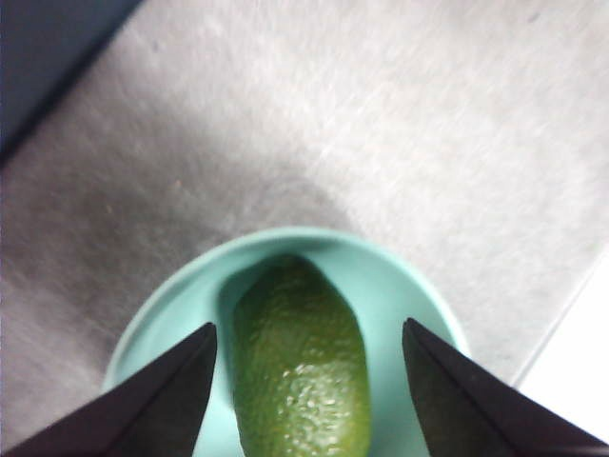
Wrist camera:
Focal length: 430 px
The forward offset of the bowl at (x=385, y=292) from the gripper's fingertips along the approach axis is 4.0 cm.
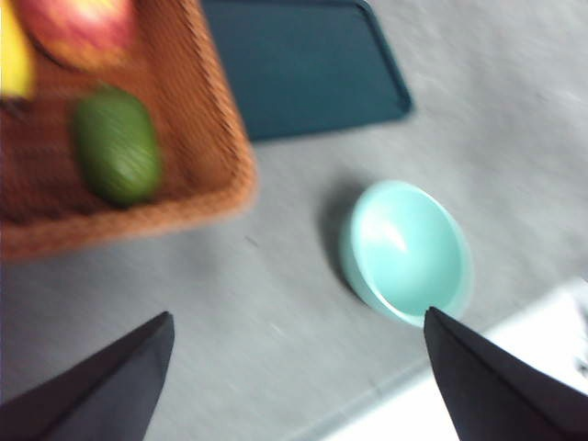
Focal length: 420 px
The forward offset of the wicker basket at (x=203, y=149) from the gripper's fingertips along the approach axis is 21.0 cm.
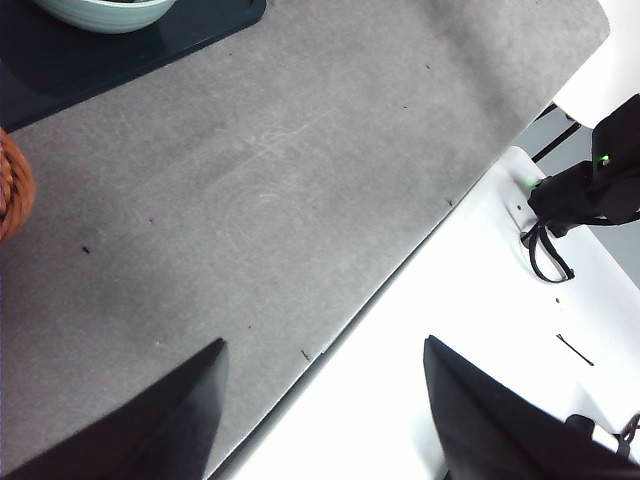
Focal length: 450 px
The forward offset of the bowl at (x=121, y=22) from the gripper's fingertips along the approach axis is 23.5 cm.
